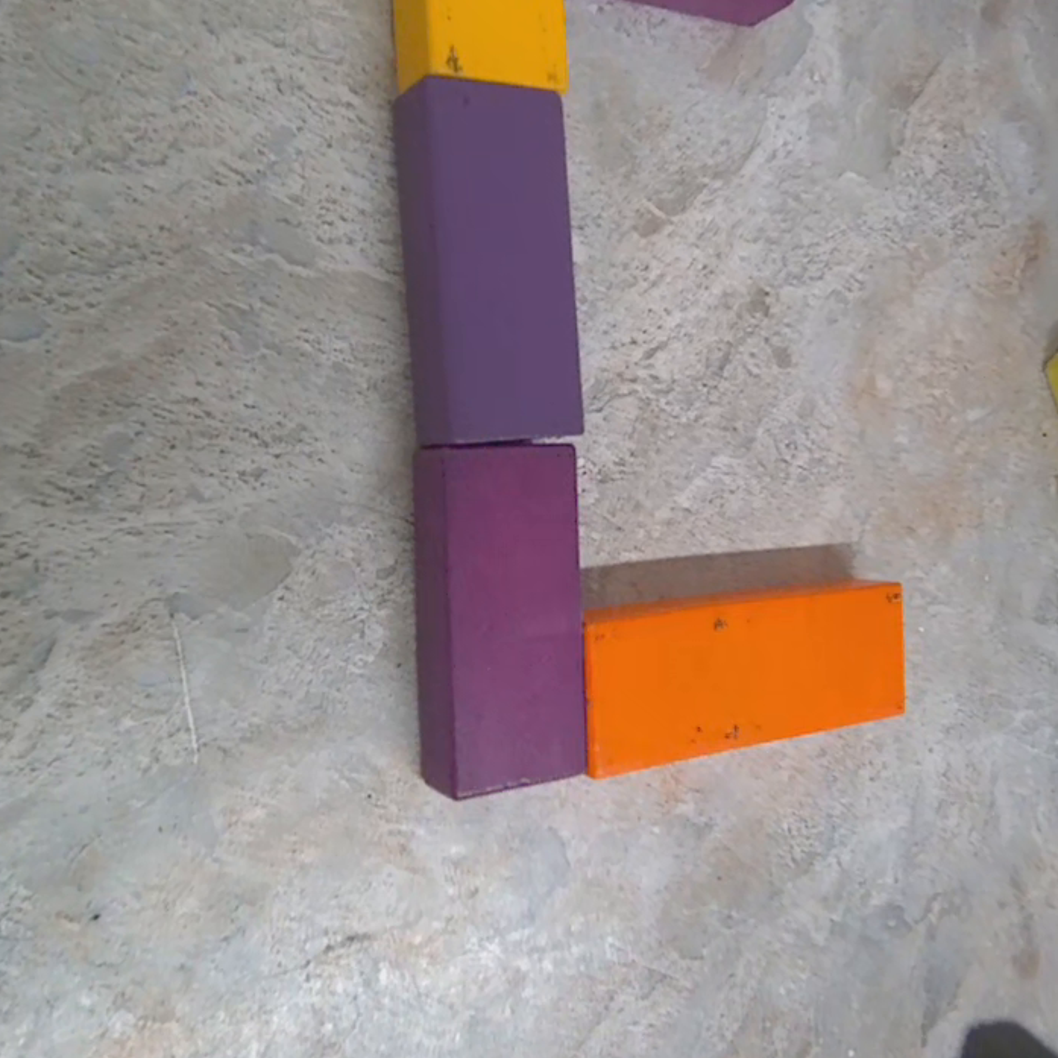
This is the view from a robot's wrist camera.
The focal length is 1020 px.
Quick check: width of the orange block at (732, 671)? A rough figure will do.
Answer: 29 millimetres
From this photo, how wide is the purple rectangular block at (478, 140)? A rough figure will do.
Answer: 30 millimetres
